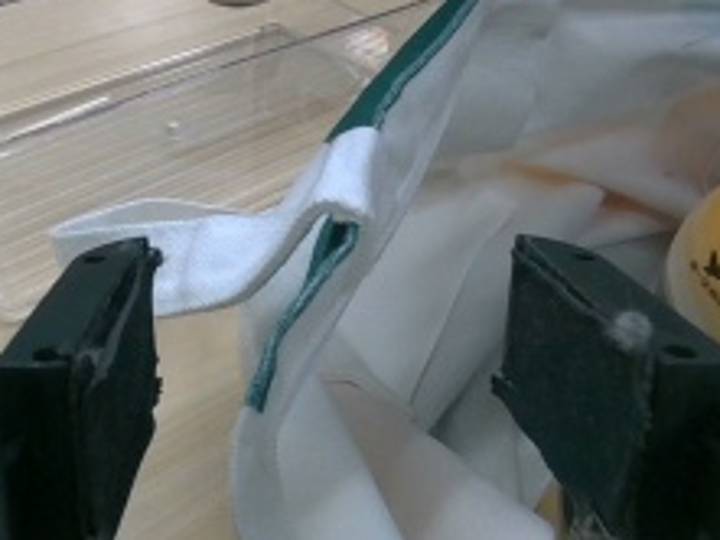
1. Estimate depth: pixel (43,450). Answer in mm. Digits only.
68
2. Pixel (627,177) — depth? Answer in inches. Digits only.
12.5
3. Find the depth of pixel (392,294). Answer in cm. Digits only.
27.4
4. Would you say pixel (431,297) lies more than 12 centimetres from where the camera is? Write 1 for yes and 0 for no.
1
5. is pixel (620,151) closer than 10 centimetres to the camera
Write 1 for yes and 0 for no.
0
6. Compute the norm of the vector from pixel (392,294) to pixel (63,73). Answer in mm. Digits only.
258
